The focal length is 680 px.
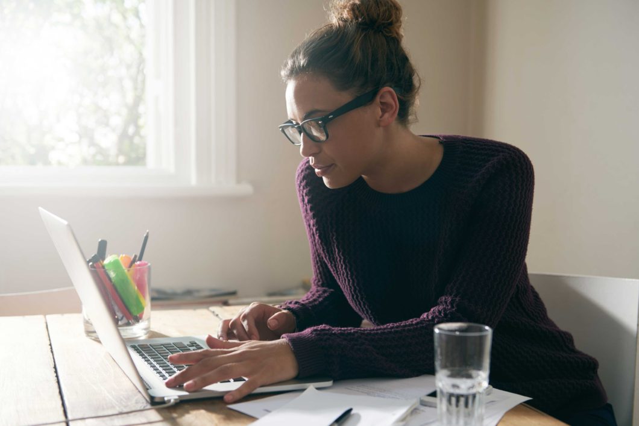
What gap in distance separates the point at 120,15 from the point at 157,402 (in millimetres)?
2035

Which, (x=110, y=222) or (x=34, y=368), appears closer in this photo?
(x=34, y=368)

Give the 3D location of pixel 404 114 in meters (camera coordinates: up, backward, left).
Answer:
(0.19, -1.33, -0.17)

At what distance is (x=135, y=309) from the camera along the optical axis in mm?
1247

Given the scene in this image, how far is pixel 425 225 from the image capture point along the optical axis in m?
1.26

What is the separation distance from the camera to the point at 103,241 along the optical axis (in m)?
1.27

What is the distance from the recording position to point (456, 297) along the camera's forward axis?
108 centimetres

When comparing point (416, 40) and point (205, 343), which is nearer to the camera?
point (205, 343)

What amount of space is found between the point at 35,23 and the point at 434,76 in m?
1.55

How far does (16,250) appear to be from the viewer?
2336 mm

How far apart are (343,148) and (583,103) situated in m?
1.22

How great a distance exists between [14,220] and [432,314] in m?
1.75

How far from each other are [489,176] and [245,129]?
1530 mm

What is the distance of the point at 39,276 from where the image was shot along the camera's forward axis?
237cm

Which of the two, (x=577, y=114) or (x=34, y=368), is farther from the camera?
(x=577, y=114)

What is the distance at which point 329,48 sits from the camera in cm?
122

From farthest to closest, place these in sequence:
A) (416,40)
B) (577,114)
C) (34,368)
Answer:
(416,40) > (577,114) > (34,368)

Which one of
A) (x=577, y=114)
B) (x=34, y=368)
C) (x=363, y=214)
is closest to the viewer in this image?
(x=34, y=368)

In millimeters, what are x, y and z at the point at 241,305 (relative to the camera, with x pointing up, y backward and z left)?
(-275, -2016, 232)

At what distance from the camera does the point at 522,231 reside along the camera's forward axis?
1155 mm

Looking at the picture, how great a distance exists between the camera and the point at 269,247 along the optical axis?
2654mm

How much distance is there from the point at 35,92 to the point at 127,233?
618 millimetres

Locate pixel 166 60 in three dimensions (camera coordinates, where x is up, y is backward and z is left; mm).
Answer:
(575, -2561, 576)
